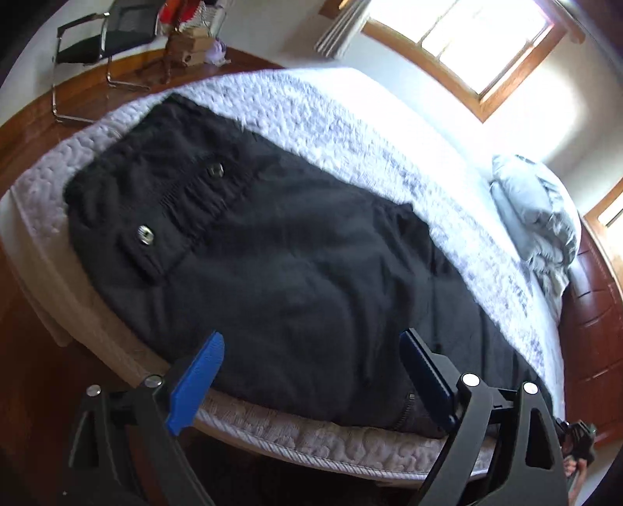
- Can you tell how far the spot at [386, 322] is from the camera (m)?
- 0.200 m.
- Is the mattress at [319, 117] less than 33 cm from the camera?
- No.
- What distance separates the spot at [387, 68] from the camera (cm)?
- 140.3 cm.
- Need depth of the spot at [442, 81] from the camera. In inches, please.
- 52.1 in.
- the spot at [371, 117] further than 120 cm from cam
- No.
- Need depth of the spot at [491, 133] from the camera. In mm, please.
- 1428 mm.
